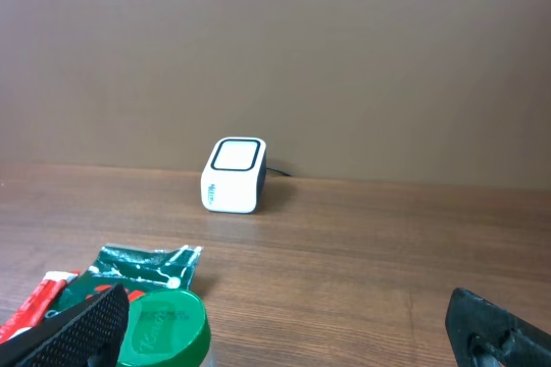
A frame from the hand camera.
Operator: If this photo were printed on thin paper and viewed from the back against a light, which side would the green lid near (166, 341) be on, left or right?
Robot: Right
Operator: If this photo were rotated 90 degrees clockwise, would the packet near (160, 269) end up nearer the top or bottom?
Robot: Top
